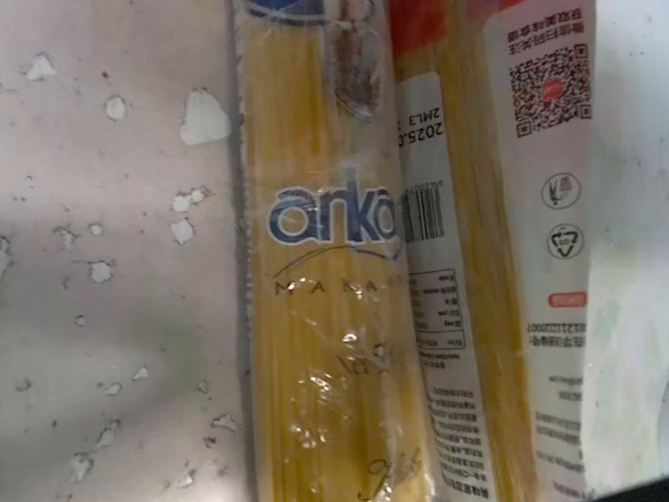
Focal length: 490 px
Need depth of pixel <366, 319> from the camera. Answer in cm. 16.0 centimetres or so.
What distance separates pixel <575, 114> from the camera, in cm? Its depth is about 16.6 centimetres.
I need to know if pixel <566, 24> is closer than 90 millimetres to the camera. nope
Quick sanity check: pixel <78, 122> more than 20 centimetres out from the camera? nope
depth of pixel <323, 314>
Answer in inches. Its depth is about 6.0 inches.
